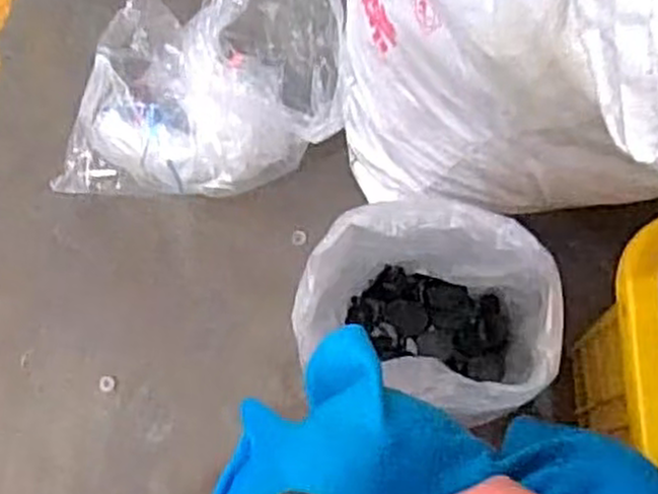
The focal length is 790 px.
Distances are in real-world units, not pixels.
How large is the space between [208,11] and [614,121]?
1.780 ft

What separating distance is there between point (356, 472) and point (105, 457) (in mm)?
498

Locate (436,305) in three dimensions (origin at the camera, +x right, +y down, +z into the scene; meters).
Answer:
(0.113, 0.063, 0.886)

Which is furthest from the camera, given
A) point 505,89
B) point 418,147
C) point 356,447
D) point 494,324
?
point 494,324

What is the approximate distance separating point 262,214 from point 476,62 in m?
0.450

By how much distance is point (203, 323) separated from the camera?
36.24 inches

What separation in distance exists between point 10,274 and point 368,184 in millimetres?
436

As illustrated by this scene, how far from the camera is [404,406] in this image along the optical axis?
0.471 m

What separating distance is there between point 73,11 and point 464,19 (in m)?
0.654

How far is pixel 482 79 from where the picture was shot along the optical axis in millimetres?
566

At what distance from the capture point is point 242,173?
2.865ft

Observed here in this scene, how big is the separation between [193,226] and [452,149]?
0.350 meters

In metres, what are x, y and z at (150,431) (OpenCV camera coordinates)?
(-0.199, 0.205, 0.866)

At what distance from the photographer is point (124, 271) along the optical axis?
93.2 centimetres

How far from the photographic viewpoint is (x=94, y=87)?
0.899 meters

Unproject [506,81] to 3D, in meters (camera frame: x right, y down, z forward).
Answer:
(0.114, -0.109, 0.536)

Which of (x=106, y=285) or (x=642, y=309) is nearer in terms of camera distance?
(x=642, y=309)

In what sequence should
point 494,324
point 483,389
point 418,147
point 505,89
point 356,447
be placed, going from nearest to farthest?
point 356,447, point 505,89, point 483,389, point 418,147, point 494,324

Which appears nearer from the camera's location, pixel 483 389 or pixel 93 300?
pixel 483 389

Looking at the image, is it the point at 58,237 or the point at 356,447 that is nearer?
the point at 356,447

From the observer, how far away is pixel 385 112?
30.75 inches

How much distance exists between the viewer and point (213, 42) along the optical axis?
83.1 centimetres

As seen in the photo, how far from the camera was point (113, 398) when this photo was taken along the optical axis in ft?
2.866
